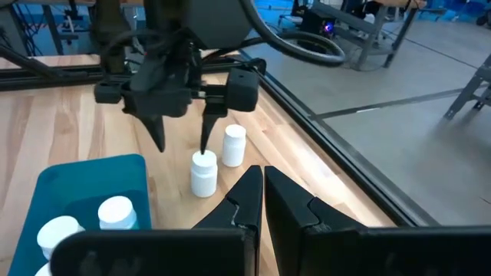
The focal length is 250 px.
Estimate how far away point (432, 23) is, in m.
5.583
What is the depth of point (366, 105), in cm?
253.6
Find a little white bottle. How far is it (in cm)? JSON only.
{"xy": [234, 138], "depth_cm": 41.7}
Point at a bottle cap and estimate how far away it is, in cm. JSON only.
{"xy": [116, 213], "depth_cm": 27.6}
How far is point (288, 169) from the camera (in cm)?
46.9
